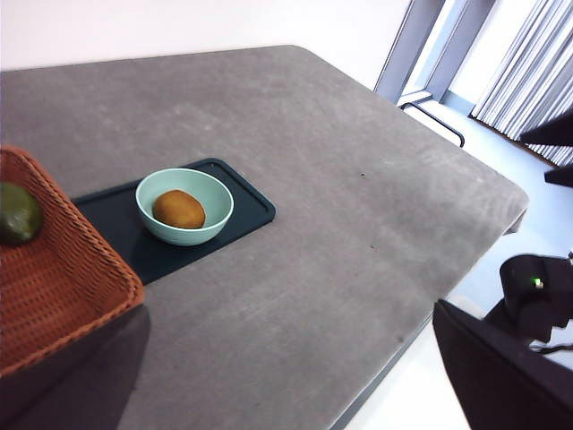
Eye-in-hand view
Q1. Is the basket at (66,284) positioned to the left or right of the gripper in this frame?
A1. Should be left.

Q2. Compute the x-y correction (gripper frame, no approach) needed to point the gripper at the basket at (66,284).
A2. It's 0.244 metres left and 0.152 metres down in the gripper's frame.

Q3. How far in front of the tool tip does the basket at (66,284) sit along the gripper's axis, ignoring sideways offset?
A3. Close to 0.280 metres.

